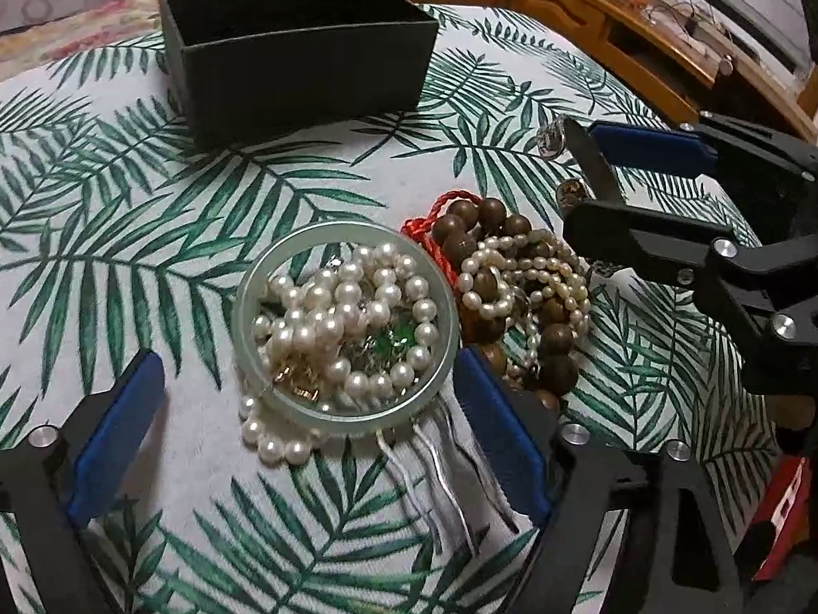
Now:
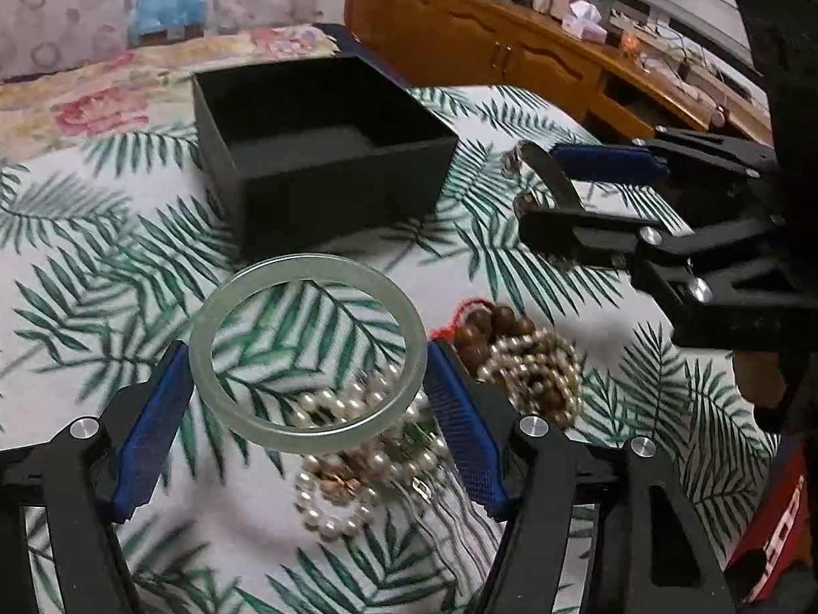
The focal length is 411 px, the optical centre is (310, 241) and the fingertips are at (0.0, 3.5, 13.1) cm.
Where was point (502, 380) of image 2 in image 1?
[491, 278]
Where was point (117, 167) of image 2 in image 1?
[81, 78]
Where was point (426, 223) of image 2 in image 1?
[406, 118]
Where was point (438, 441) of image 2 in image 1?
[418, 351]
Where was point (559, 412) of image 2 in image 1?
[562, 327]
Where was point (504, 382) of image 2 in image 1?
[495, 280]
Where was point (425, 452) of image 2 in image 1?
[399, 363]
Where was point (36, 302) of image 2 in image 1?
out of view
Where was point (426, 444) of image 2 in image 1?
[401, 354]
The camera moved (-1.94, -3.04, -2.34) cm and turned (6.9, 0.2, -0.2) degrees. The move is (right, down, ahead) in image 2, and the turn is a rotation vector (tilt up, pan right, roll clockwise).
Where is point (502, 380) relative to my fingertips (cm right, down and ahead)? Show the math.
Match in image 1: (491, 278)
Lens distortion: too large to triangulate
Depth ≈ 15.3 cm
Right of the camera ≈ 8.1 cm
Down from the camera ≈ 5.9 cm
From the fingertips = (right, down, depth) - fingertips = (8.1, 5.9, 15.3) - (0.0, 3.5, 13.1) = (8.1, 2.4, 2.2) cm
Would closing now pinch that exact spot? no
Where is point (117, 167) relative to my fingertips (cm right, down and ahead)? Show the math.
Match in image 1: (81, 78)
Lens distortion: too large to triangulate
Depth ≈ 26.8 cm
Right of the camera ≈ -13.9 cm
Down from the camera ≈ -5.3 cm
From the fingertips = (right, down, depth) - fingertips = (-13.9, -5.3, 26.8) - (0.0, 3.5, 13.1) = (-13.9, -8.8, 13.7) cm
Would closing now pinch that exact spot? no
